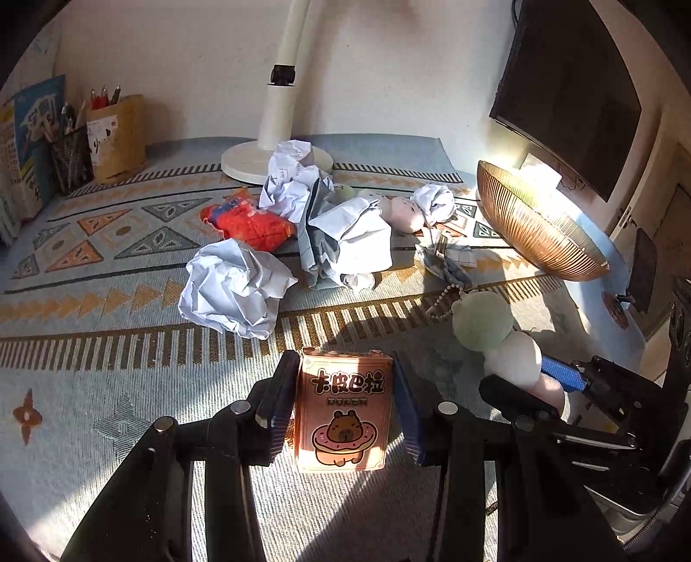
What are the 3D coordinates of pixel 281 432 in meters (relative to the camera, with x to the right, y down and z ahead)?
(-0.021, 0.049, 0.079)

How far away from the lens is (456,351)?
181 mm

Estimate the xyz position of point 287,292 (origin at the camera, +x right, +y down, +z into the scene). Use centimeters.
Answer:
(-4.0, 0.3, 18.8)

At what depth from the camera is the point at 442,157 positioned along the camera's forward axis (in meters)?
0.473

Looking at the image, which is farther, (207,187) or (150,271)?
(207,187)

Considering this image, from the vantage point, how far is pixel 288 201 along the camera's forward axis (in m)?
0.206

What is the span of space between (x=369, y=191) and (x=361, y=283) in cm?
18.8

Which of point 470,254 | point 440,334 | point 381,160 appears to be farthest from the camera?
point 381,160

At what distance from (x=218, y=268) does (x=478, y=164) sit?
361 mm

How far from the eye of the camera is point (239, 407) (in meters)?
0.075

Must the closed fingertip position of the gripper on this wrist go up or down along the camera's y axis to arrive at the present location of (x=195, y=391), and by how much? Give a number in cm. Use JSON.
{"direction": "down", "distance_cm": 2.3}

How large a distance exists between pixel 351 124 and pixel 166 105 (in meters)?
0.330

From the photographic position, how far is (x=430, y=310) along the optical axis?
0.205 meters

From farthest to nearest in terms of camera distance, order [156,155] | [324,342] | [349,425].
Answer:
1. [156,155]
2. [324,342]
3. [349,425]

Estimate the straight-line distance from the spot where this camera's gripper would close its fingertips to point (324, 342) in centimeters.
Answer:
3.7

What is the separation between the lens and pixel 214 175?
29.6cm

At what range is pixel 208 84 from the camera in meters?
0.285

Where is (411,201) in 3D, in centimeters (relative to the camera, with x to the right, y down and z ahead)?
(7.6, -9.5, 27.4)

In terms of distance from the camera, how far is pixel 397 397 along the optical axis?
98 mm

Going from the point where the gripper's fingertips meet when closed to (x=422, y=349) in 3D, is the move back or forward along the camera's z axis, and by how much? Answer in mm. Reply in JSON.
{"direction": "forward", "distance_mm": 47}

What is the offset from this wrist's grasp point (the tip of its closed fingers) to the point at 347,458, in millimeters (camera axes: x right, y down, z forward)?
(3, 39, -31)

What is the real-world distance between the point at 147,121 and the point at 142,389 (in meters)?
0.427

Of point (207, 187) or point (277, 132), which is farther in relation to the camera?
point (277, 132)

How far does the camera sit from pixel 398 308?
0.199 m

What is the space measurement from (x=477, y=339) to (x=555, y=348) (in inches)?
6.07

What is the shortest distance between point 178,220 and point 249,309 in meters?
0.165

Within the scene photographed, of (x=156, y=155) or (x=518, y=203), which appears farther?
(x=156, y=155)
